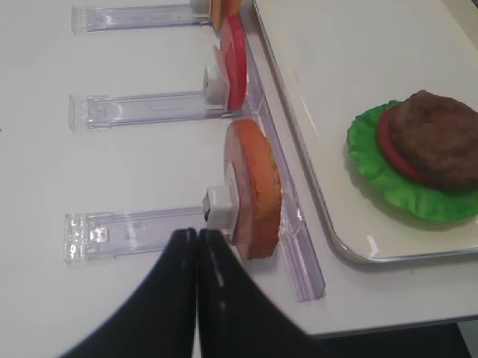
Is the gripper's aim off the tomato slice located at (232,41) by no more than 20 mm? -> no
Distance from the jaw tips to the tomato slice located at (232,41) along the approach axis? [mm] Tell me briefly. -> Something like 271 mm.
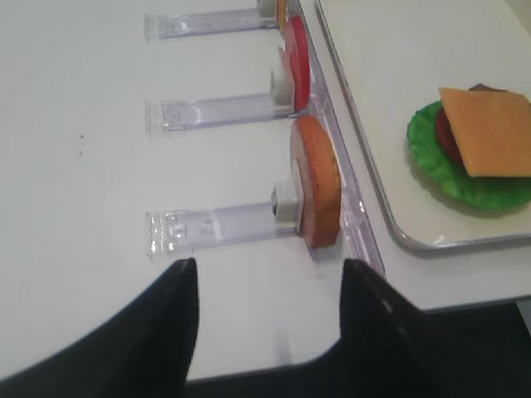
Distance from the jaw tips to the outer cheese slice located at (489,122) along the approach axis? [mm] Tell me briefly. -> Something like 229 mm.
